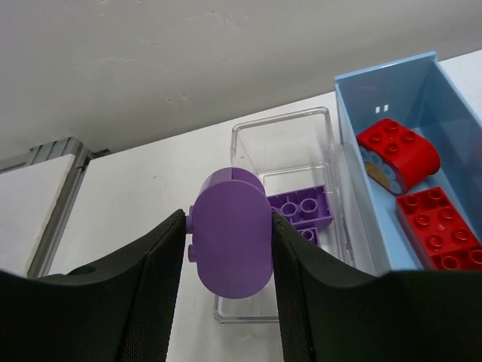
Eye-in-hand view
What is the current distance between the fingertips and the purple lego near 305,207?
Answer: 0.10 m.
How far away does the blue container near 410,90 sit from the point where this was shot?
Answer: Roughly 0.24 m from the viewpoint.
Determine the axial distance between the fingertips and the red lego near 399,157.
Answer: I'd say 0.07 m.
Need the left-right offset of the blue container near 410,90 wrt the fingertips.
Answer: For the blue container near 410,90: 0.14 m to the right.
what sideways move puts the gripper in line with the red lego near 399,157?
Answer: Maybe 0.12 m to the right.
